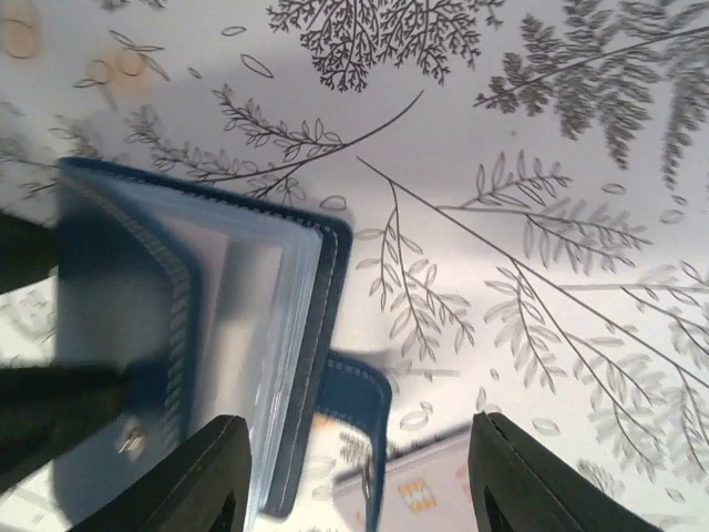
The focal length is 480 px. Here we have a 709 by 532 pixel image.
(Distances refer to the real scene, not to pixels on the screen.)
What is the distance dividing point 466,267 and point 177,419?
86 millimetres

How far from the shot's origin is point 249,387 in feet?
0.451

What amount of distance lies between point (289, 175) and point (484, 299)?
0.063 metres

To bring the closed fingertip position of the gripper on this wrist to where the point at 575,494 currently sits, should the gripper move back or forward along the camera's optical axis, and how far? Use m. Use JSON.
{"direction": "back", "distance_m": 0.035}

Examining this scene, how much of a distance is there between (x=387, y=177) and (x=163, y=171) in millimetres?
61

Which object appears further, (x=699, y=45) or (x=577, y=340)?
(x=577, y=340)

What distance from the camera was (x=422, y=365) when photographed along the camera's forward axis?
0.139m

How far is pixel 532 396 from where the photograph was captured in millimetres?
139

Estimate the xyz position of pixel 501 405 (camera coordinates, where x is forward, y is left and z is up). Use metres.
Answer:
(0.141, -0.044, -0.041)

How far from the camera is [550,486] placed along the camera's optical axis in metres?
0.063

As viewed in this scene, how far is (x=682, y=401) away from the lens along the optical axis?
135 mm

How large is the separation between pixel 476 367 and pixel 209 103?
0.103 meters

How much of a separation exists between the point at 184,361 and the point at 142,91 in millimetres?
71

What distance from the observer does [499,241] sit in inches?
4.96

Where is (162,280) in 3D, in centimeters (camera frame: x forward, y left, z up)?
(11.3, 4.6, -0.4)

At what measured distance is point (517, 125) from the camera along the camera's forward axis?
0.117 metres

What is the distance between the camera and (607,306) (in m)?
0.129

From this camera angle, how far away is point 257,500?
0.154 meters

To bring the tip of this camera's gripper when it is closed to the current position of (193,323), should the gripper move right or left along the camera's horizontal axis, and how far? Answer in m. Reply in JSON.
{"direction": "left", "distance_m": 0.044}

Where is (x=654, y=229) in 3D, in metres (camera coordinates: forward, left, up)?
(0.121, -0.077, 0.009)

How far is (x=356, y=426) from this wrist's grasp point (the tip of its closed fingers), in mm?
55

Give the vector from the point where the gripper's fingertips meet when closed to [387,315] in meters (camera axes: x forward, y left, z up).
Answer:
(0.041, -0.007, 0.021)
